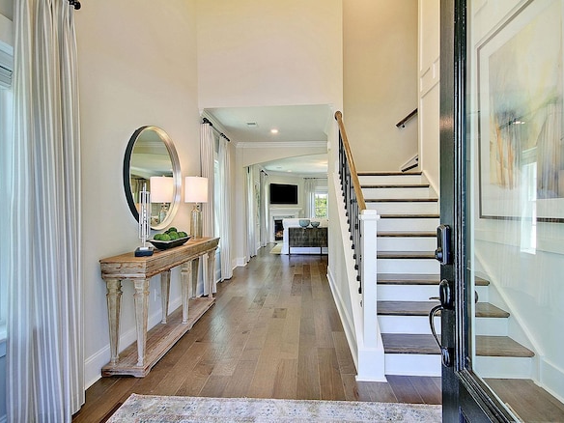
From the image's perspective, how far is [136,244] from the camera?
2849 mm

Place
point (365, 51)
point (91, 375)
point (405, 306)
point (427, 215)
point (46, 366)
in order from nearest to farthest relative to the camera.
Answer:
point (46, 366), point (91, 375), point (405, 306), point (427, 215), point (365, 51)

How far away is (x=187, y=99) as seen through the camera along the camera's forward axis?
3.97 meters

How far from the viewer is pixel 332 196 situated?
14.0 feet

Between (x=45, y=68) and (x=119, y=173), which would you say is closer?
(x=45, y=68)

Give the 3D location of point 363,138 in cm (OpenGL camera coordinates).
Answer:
(143, 127, -536)

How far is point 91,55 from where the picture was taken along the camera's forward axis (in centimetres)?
225

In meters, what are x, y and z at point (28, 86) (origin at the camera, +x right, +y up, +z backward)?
(-1.28, 0.63, -1.59)

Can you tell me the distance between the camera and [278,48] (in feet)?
13.5

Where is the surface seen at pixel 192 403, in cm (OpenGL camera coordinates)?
(-56, -121, -196)

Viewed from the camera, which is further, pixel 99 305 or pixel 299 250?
pixel 299 250

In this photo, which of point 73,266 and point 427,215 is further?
point 427,215

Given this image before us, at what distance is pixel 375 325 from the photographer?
87.5 inches

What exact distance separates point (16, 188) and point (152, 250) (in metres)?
1.04

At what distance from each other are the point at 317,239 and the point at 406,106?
401 centimetres

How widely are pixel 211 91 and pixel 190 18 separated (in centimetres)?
90

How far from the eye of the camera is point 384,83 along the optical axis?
5.29 metres

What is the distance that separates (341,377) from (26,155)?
92.8 inches

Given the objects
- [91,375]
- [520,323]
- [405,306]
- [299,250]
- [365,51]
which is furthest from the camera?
[299,250]

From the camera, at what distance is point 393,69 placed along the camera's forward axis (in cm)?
523

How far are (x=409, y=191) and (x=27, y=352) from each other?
3.76 metres

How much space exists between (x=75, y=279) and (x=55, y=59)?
126 centimetres

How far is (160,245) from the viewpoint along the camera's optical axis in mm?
2730
